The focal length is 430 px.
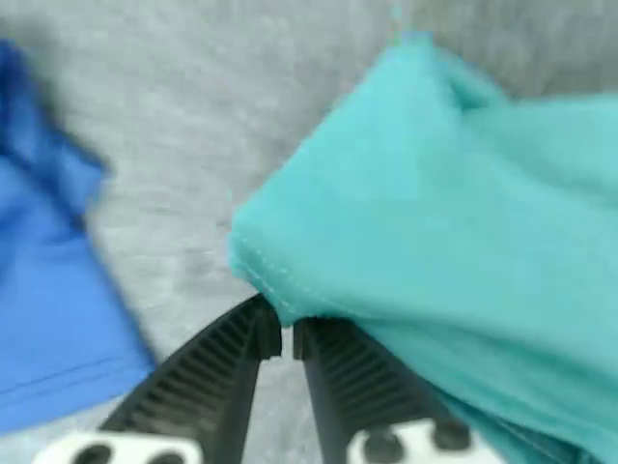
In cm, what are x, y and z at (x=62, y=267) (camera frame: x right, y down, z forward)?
(-9.7, 1.3, 17.3)

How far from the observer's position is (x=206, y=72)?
0.516 ft

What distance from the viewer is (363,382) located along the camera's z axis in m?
0.094

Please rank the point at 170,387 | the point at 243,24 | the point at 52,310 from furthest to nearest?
the point at 52,310, the point at 243,24, the point at 170,387

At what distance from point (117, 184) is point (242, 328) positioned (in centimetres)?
9.2

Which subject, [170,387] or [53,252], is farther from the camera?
[53,252]

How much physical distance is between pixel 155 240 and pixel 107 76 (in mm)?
62

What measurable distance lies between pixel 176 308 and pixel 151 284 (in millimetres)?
14

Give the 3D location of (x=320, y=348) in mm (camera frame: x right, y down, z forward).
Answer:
(3, 29, 109)

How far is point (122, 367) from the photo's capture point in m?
0.184

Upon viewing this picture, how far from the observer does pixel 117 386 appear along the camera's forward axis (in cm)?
18.7

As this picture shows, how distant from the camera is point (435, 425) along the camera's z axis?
3.05 inches

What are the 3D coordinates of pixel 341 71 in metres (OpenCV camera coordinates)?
(0.013, -0.060, 0.161)

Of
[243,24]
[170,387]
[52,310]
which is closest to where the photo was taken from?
[170,387]

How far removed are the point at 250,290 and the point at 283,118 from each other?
70 mm

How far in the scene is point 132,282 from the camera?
17.9 cm

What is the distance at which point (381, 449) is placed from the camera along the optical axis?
73 millimetres

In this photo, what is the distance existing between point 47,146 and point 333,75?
11.0 centimetres

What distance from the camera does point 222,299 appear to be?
180mm

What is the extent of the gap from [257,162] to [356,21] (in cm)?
6.1

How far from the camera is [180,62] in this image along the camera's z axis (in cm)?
15.6

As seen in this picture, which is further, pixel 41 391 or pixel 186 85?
pixel 41 391

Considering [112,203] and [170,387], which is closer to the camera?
[170,387]
